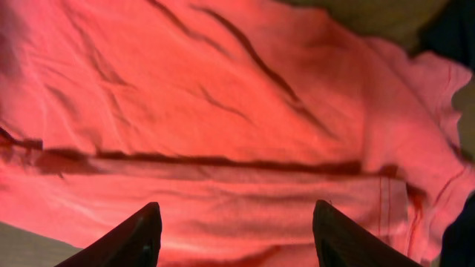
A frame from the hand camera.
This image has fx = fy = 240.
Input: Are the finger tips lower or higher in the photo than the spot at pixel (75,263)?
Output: higher
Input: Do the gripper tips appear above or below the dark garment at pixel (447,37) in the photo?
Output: below
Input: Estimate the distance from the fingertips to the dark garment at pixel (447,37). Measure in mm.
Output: 221
